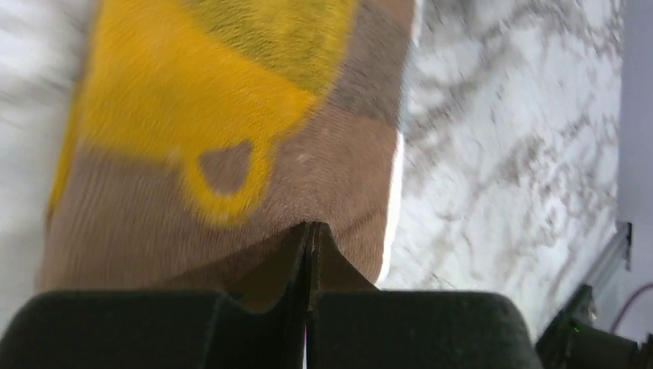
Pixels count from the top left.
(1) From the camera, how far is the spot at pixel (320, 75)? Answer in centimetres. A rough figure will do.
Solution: 14 cm
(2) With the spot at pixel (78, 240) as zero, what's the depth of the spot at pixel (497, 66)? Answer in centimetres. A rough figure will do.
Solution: 16 cm
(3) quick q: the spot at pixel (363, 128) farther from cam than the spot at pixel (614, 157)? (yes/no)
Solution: no
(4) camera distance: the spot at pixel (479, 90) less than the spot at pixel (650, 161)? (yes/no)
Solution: yes
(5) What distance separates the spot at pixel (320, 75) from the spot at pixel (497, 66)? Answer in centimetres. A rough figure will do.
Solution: 18 cm
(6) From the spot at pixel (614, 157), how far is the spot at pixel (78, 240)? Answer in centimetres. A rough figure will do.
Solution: 65 cm
